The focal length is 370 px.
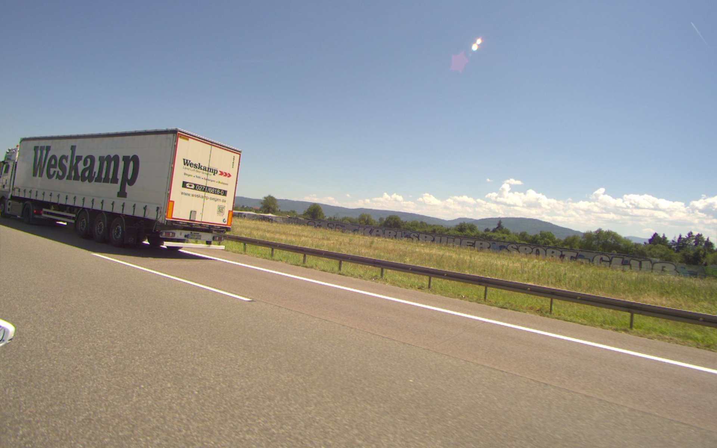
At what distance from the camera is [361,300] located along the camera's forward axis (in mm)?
8996

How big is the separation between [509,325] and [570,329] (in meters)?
1.60

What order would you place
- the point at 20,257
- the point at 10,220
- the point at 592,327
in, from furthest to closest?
1. the point at 10,220
2. the point at 592,327
3. the point at 20,257

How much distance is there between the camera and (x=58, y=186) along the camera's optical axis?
625 inches

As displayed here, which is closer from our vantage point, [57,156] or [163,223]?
[163,223]

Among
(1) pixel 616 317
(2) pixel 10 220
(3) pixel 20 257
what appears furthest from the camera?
(2) pixel 10 220

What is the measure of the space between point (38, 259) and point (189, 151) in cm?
453

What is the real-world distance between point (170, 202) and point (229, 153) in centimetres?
233

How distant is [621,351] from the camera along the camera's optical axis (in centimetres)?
762

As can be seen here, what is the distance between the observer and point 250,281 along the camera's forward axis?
9.52 metres

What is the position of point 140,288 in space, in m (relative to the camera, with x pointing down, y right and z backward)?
(0.99, -4.16, -6.98)

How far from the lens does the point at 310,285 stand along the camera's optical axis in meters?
10.4

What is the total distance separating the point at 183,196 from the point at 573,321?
11770 mm

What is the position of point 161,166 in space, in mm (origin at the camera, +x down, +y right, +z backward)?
(-2111, -6433, -11928)

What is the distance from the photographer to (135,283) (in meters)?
7.35

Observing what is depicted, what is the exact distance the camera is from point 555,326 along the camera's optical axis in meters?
9.20

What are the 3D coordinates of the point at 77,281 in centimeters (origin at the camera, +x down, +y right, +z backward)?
(85, -522, -682)

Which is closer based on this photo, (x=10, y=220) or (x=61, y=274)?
(x=61, y=274)

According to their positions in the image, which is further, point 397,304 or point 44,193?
point 44,193

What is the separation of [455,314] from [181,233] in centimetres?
872

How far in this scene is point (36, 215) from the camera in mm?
17118

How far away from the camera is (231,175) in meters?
12.2

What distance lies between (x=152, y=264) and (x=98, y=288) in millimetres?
3837
